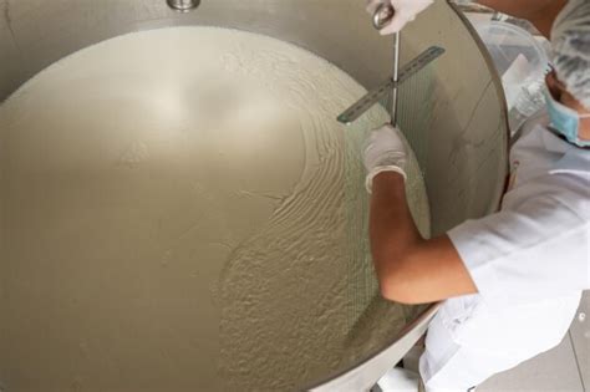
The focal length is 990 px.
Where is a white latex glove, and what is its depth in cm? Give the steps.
Location: (385, 153)
Edges: (370, 192), (392, 126)
Apparent size = sqrt((392 - 370)**2 + (192 - 126)**2) = 70 px
Physical size ~ 13.5 cm
Distance = focal length * physical size / apparent size = 990 * 13.5 / 70 = 190.9 cm
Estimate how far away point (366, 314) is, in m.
2.038
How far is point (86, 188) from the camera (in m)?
2.284
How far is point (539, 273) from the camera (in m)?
1.578
